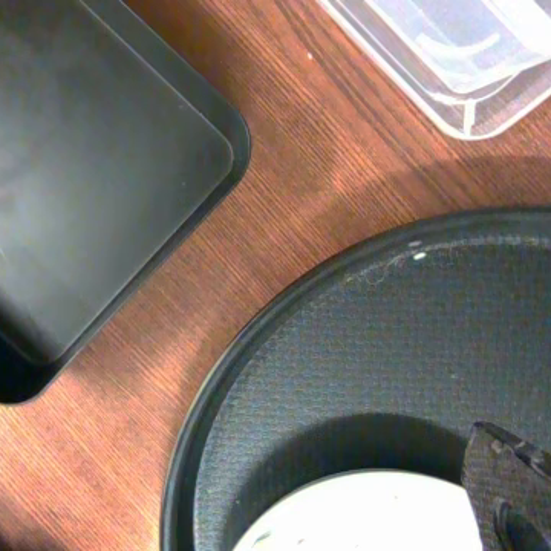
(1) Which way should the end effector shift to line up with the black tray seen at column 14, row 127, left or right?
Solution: left
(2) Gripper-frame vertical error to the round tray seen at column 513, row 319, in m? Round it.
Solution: down 0.06
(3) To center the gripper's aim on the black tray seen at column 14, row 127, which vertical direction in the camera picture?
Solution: up
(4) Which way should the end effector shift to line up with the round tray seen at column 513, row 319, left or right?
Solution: right
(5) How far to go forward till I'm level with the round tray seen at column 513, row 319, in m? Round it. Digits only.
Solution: 0.16
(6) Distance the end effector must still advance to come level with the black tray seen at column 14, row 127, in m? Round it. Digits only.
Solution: 0.21
